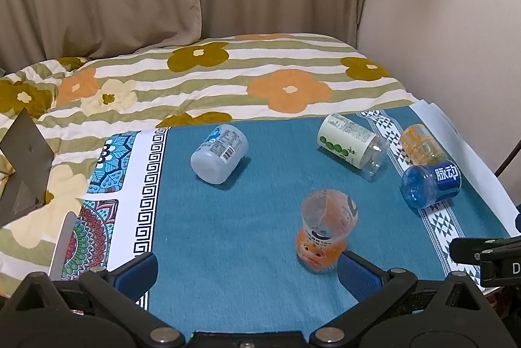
Question: What's the straight distance from the grey-white cup seen at [219, 154] over to the blue cup seen at [431, 182]?
(a) 11.8 in
(b) 6.6 in
Answer: a

Question: What's the straight distance from the amber cup seen at [421, 146] over to the orange cup seen at [324, 230]?
(a) 10.5 in
(b) 17.9 in
(c) 52.1 in
(d) 30.5 in
Answer: a

Question: What's the straight distance from the grey folded stand seen at [24, 170] over to the teal cloth seen at [238, 230]?
(a) 27.0 in
(b) 7.7 in
(c) 17.7 in
(d) 11.7 in
Answer: a

Question: Actual length of the grey-white cup seen at [219, 154], please.
(a) 1.9 in
(b) 3.6 in
(c) 7.0 in
Answer: b

Question: the depth at the amber cup seen at [421, 146]?
(a) 53.0 in
(b) 35.0 in
(c) 15.3 in
(d) 23.1 in
Answer: c

Question: Planning a pinch grasp on the grey-white cup seen at [219, 154]: how wide is it?
(a) 4.7 in
(b) 2.3 in
Answer: b

